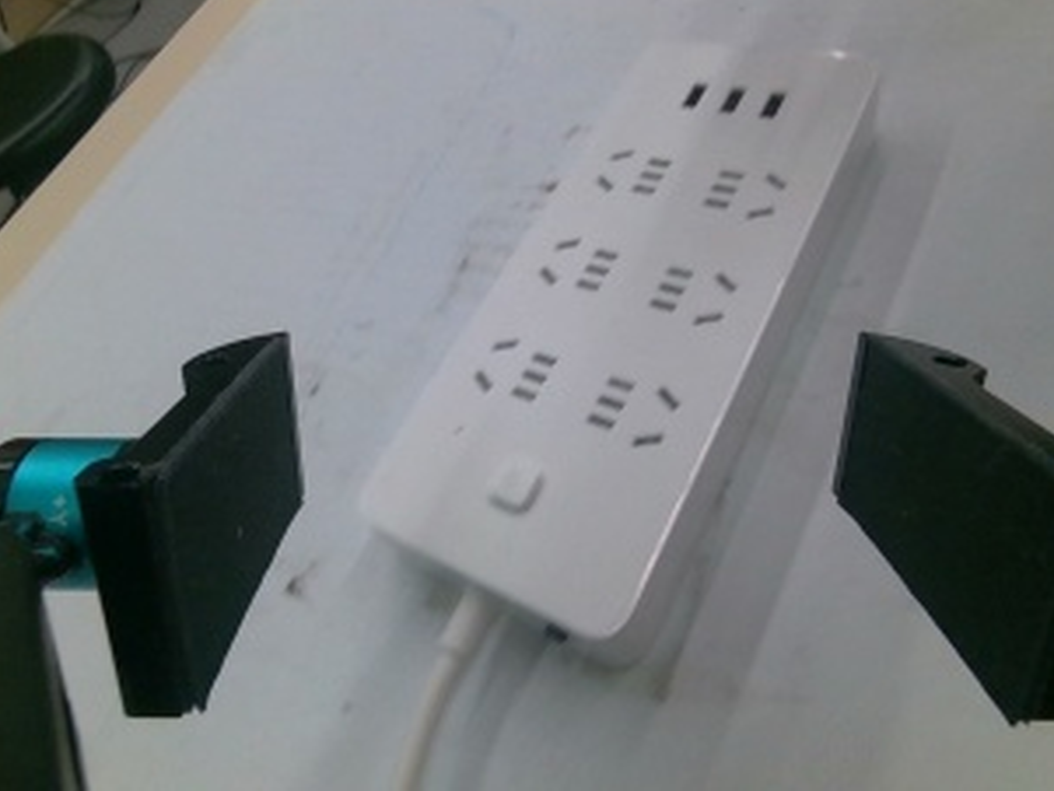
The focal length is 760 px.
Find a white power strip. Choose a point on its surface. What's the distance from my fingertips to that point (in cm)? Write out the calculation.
Where the fingertips would meet: at (565, 421), depth ≈ 11.4 cm
White power strip: at (642, 302), depth ≈ 23.0 cm
Ahead = object depth - fingertip depth = 23.0 - 11.4 = 11.6 cm
Right of the fingertips ≈ 3.3 cm
Down from the fingertips ≈ -2.8 cm
Straight-line distance = √(ahead² + right² + down²) = √(11.6² + 3.3² + (-2.8)²) = 12.4 cm
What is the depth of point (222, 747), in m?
0.222
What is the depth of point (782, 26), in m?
0.325
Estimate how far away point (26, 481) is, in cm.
8.1
